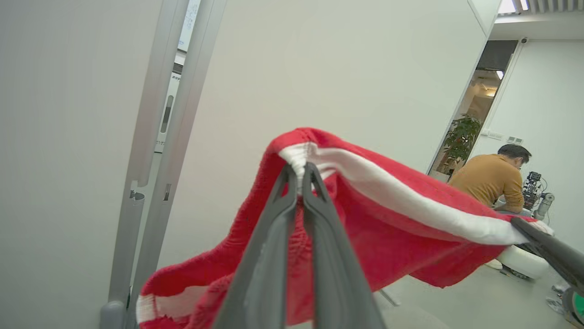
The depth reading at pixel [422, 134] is 79.5 centimetres.
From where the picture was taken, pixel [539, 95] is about 256.2 centimetres away.
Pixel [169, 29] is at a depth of 32.7 centimetres.
